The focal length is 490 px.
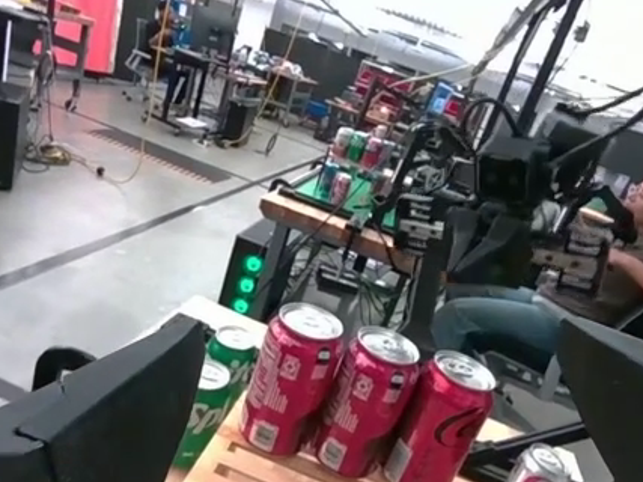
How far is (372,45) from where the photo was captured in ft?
17.37

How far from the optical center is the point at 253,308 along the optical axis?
2190 millimetres

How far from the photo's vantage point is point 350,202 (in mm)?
1976

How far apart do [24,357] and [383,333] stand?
1.91 meters

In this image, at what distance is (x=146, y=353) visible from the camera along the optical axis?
0.09 metres

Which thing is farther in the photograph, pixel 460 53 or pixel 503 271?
pixel 460 53

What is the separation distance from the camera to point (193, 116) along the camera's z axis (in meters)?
5.83

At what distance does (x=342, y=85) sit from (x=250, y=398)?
5.48 meters

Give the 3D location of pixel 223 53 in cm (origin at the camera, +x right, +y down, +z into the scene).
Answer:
(-109.4, -210.5, 558.7)

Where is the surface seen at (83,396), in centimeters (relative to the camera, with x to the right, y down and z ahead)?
(-3.4, 2.2, 6.9)

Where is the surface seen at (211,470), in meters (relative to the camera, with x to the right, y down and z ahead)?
(-0.087, 0.183, 0.385)

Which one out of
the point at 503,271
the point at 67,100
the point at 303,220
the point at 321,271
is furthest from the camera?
the point at 67,100

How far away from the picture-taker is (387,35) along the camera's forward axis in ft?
17.14

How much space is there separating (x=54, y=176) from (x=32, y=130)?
64.9 centimetres

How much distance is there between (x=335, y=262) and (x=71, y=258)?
4.733 ft

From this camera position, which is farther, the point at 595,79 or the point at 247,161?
the point at 247,161

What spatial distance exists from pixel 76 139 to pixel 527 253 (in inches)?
190.36

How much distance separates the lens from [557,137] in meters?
0.43

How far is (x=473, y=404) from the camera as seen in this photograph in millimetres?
382

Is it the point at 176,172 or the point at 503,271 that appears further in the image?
the point at 176,172

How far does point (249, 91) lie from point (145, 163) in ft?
5.69

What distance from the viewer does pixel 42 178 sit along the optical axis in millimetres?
3548

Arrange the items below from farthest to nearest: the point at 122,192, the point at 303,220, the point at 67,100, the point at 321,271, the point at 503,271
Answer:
the point at 67,100 → the point at 122,192 → the point at 321,271 → the point at 303,220 → the point at 503,271
